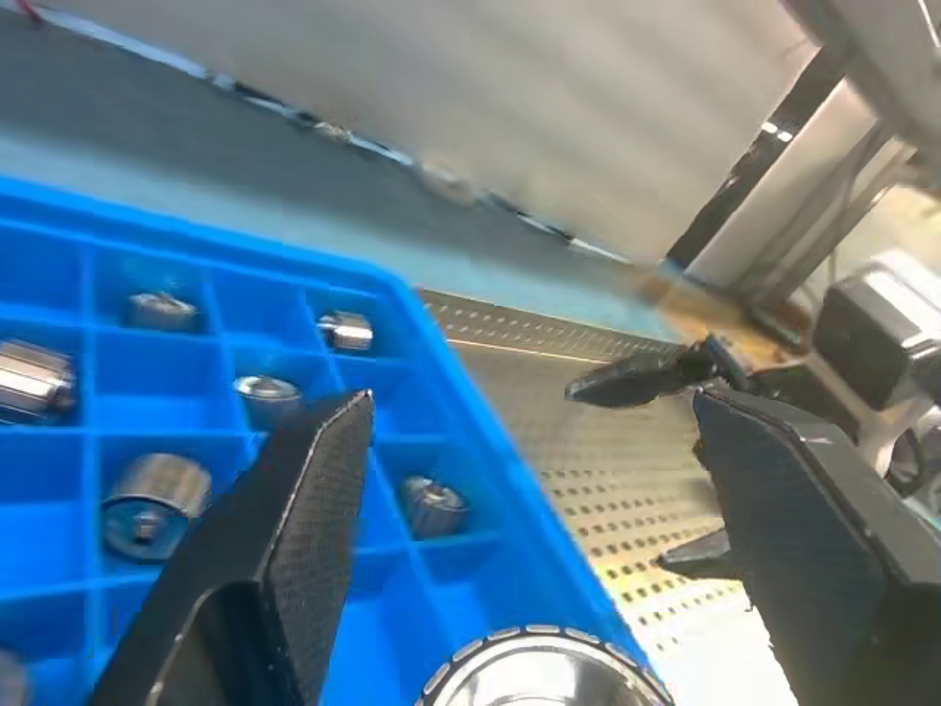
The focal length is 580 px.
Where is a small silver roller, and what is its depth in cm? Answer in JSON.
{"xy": [272, 397], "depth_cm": 25.4}
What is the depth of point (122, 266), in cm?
26.3
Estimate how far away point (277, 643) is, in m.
0.06
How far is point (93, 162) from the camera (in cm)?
38.1
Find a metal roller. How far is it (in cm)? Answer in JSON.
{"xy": [152, 309], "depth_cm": 26.2}
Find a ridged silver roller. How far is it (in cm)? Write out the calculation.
Position in the image: (152, 506)
Endpoints: (119, 551), (187, 459)
Apparent size = √((187 - 119)² + (551 - 459)²) = 114 px
True size ≈ 3.6 cm
Depth = focal length · true size / apparent size = 580 · 3.6 / 114 = 18.3 cm
